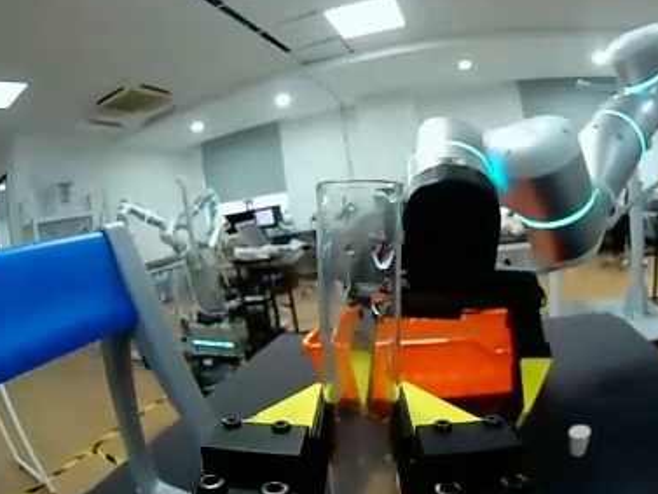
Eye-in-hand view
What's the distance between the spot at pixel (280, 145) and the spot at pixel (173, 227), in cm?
About 338.0 cm.
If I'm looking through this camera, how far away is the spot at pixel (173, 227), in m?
About 2.680 m.
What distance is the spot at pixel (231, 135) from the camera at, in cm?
About 593.3 cm.
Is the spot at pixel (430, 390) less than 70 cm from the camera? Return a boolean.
True
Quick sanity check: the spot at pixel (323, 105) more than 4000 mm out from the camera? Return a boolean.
True
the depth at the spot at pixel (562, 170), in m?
About 0.318 m.
